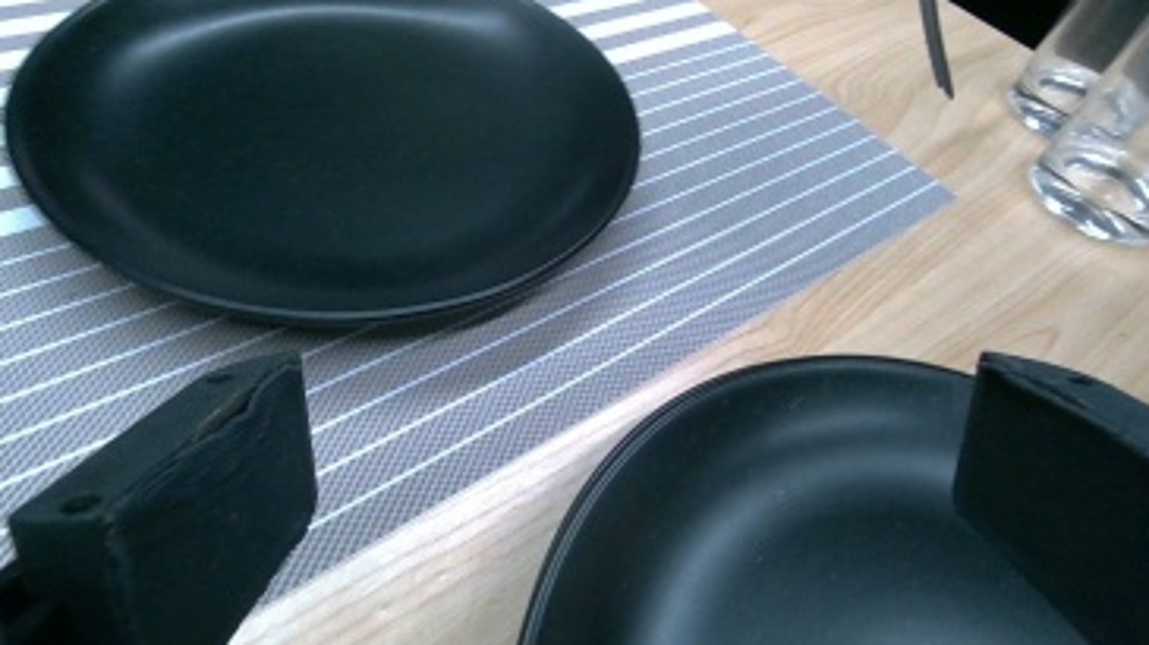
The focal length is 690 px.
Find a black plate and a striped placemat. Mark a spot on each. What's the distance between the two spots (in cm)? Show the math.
Black plate: pixel (322, 140), depth ≈ 25.5 cm
Striped placemat: pixel (45, 350), depth ≈ 19.5 cm
Gap in the image plane ≈ 9.7 cm
Depth gap = 25.5 − 19.5 = 6.0 cm
Total distance = √(gap in the image plane² + depth gap²) = √(9.7² + 6.0²) = 11.4 cm
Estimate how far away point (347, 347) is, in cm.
21.3
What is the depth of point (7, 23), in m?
0.278
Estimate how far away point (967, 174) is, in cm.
33.4
